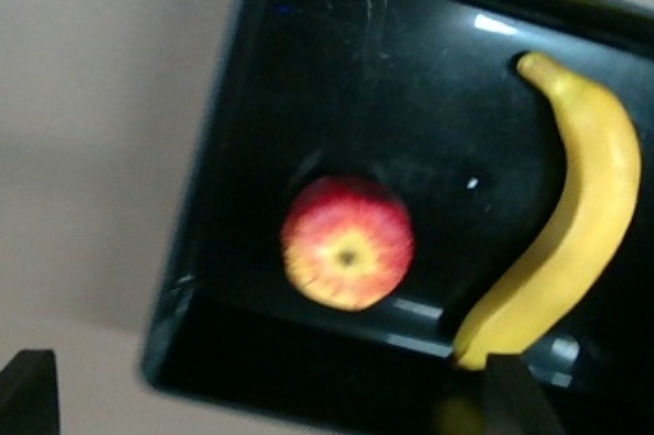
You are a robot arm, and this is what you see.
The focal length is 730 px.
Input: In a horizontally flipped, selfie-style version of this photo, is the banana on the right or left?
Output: Left.
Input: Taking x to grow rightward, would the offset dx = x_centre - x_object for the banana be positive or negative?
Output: Negative.
